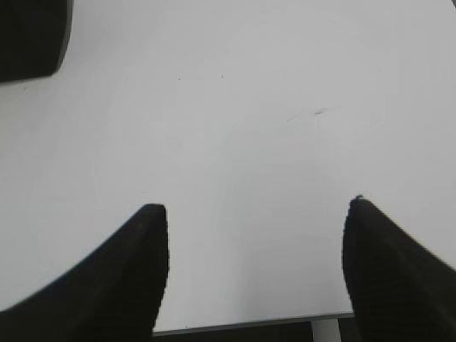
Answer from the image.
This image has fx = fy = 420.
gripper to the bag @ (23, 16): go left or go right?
Left.
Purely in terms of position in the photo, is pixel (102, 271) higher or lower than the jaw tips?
Lower.
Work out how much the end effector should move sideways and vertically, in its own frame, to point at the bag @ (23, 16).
17.1 cm left, 3.0 cm up.
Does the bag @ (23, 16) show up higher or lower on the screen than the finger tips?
Higher.
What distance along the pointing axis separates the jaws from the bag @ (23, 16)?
23.9 cm.
